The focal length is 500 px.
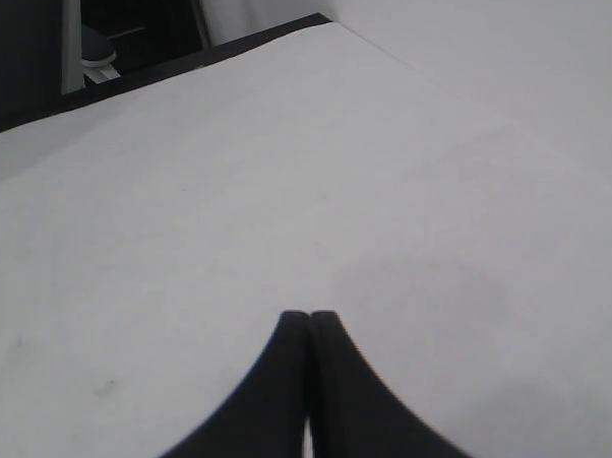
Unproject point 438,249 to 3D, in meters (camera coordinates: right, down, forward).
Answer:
(0.079, 0.012, 0.298)

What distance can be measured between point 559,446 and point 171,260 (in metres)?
0.234

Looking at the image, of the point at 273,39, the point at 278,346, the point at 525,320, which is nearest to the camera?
the point at 278,346

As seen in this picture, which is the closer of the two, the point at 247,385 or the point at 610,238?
the point at 247,385

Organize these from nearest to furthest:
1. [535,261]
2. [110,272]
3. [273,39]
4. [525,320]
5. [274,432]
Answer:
[274,432] → [525,320] → [535,261] → [110,272] → [273,39]

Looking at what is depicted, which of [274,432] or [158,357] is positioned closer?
[274,432]

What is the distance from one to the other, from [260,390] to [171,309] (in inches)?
8.88

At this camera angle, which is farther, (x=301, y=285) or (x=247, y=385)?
(x=301, y=285)

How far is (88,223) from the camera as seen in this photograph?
1.192ft

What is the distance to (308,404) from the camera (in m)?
0.100

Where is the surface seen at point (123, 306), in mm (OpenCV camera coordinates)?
(-109, 46, 302)

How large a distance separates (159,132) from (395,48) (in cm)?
23.5

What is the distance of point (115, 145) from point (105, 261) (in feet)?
0.473

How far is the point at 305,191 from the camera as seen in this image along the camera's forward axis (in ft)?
1.163

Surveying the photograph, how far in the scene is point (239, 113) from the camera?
44.8 centimetres

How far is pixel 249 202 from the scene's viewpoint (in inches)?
13.98

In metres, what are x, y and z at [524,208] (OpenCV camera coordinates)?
(0.136, -0.013, 0.311)

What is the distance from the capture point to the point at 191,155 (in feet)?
1.341

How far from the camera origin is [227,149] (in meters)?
0.407

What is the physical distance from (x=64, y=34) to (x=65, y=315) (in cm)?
57.0

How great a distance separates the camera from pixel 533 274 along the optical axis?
27.6cm

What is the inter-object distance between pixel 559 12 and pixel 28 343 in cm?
36.4

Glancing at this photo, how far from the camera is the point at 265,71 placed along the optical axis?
0.500m
